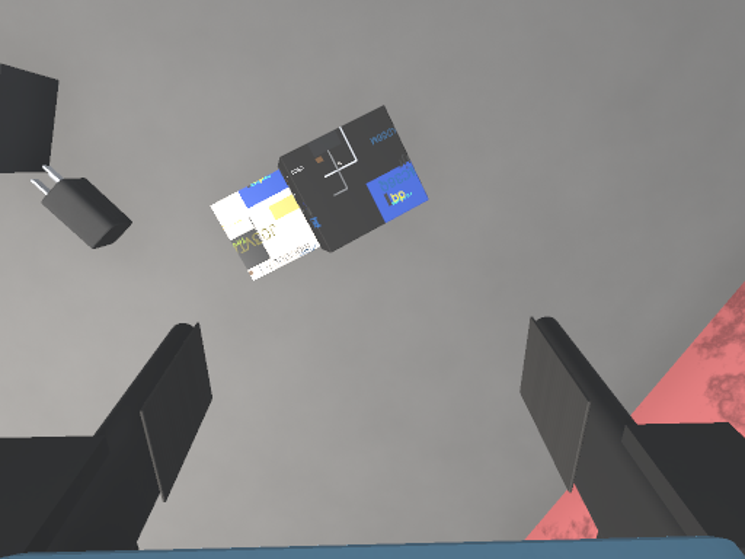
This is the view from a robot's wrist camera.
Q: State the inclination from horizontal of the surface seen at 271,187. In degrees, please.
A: 0
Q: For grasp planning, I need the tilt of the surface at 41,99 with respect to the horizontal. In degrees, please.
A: 90
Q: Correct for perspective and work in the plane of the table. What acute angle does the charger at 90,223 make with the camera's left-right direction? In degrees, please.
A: 46
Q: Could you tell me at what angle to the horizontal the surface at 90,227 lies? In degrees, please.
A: 0
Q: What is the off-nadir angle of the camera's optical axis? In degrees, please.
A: 13
